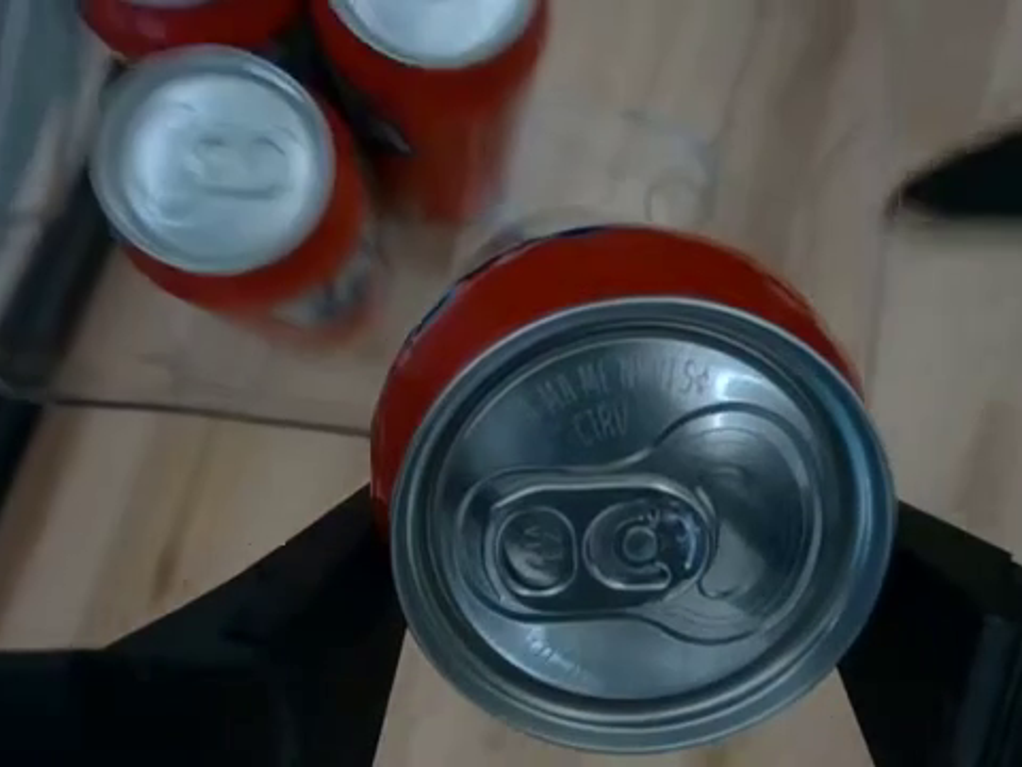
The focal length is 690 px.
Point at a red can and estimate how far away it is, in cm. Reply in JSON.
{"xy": [222, 169], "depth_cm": 15.5}
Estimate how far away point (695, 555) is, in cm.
7.1
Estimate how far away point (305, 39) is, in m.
0.17
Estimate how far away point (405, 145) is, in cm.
19.9
